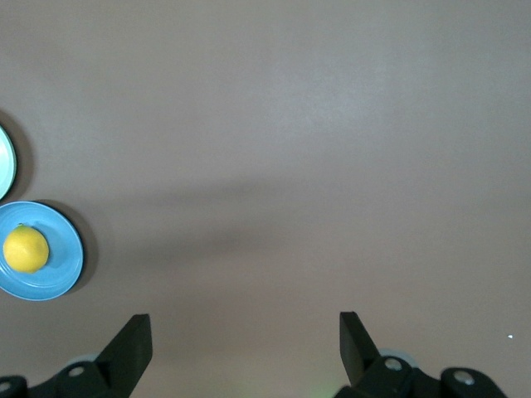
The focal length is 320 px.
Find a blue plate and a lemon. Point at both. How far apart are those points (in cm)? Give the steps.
Blue plate: at (54, 279), depth ~ 63.1 cm
Lemon: at (26, 250), depth ~ 57.0 cm
Gap in the image plane ~ 6.8 cm
Depth gap = 63.1 - 57.0 = 6.1 cm
Straight-line distance = sqrt(gap in the image plane**2 + depth gap**2) = sqrt(6.8**2 + 6.1**2) = 9.1 cm
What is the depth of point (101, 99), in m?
0.57
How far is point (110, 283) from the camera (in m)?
0.64
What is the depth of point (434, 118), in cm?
55.2
